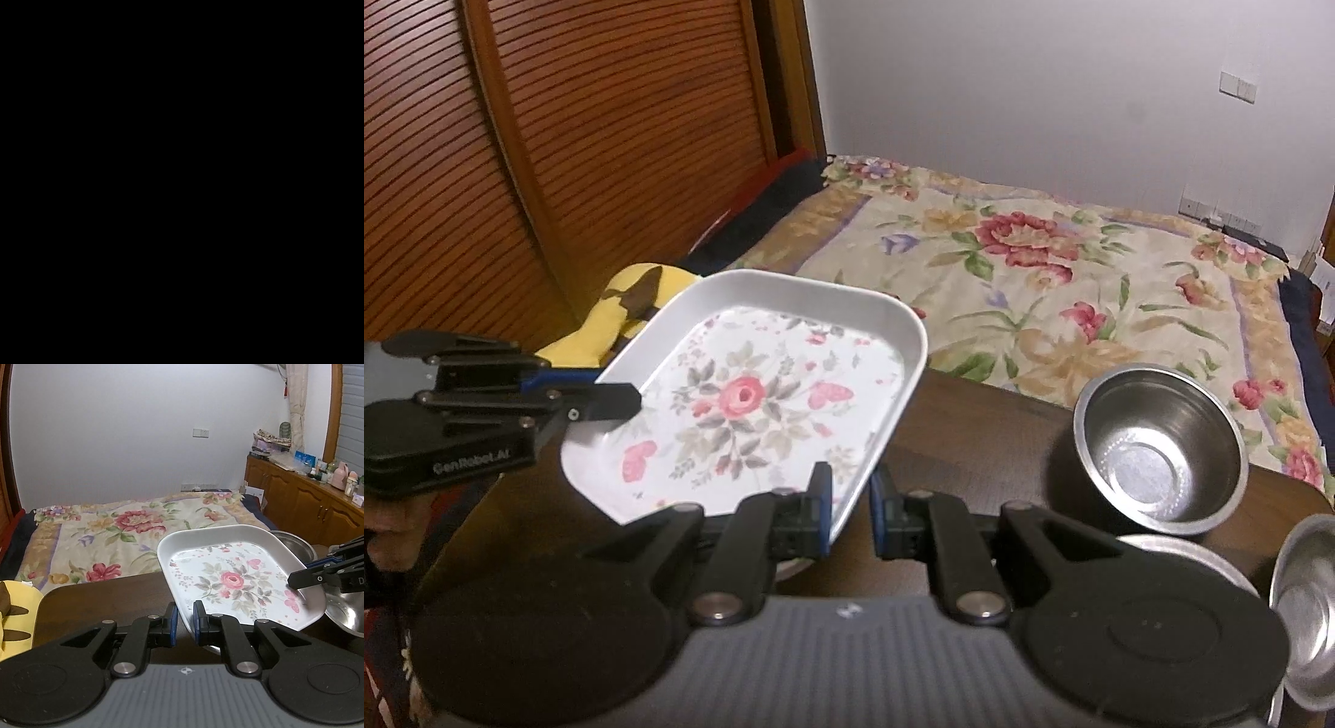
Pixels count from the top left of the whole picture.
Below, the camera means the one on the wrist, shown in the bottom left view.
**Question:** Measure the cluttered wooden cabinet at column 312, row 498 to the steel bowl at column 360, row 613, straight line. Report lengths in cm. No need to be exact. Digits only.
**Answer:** 144

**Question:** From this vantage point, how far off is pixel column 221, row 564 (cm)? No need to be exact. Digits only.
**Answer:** 22

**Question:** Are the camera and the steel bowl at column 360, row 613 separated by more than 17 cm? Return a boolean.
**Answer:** True

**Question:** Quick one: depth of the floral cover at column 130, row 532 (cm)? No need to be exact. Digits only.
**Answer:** 100

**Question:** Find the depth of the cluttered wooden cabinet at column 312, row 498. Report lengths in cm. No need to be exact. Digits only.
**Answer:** 141

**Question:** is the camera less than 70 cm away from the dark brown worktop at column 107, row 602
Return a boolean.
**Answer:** True

